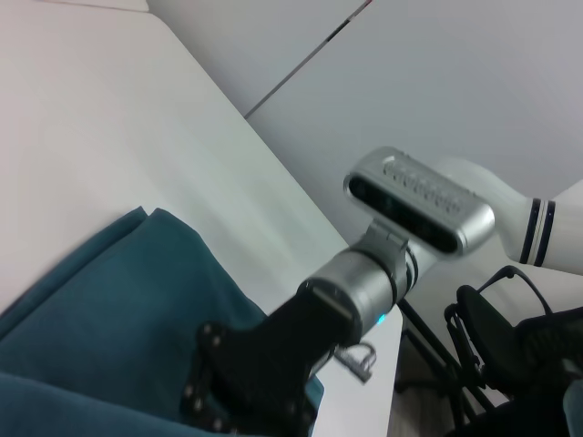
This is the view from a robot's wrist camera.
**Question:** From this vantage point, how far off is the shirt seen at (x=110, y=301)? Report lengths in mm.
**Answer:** 392mm

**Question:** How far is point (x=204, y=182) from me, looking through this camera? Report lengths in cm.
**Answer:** 61.7cm

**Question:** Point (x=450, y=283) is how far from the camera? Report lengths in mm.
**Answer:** 2909mm

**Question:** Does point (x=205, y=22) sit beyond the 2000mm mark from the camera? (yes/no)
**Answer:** no

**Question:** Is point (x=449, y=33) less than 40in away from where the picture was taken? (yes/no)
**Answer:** yes

